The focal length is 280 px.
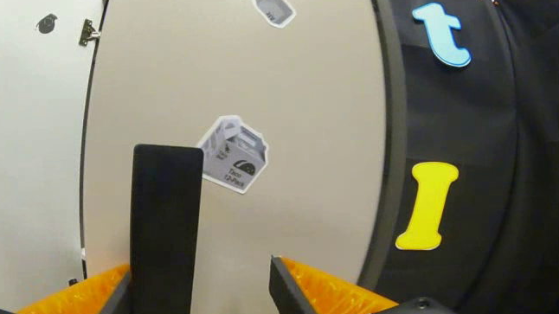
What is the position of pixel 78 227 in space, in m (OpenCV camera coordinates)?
(-0.368, 0.166, 0.404)

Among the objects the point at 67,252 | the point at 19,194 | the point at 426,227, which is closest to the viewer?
the point at 19,194

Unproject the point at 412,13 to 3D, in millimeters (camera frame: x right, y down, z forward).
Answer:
(536, -554, 788)

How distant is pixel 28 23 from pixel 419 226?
3.729 feet

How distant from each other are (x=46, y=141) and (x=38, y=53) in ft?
0.59

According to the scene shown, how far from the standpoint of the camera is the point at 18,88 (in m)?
0.27

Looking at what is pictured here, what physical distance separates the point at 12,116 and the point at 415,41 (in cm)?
110.6

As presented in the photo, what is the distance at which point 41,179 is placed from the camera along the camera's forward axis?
1.075 feet

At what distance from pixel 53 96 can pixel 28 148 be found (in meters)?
0.11

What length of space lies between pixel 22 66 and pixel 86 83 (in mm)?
145

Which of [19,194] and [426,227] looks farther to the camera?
[426,227]

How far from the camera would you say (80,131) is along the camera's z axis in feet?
1.33

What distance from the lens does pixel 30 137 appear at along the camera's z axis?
30.3 centimetres

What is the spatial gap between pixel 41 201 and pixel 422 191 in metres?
0.98

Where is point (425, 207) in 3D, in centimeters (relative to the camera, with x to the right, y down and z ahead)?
(48.5, 18.3, 78.7)

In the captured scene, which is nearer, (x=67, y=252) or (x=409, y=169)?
(x=67, y=252)

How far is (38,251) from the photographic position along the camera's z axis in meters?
0.31

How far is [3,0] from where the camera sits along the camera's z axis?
7.54 inches

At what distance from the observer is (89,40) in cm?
38.9

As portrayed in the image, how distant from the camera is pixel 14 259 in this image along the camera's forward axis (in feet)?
0.86

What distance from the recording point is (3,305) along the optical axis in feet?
0.70

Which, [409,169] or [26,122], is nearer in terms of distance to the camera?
[26,122]

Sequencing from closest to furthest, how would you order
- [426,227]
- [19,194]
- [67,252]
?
[19,194], [67,252], [426,227]
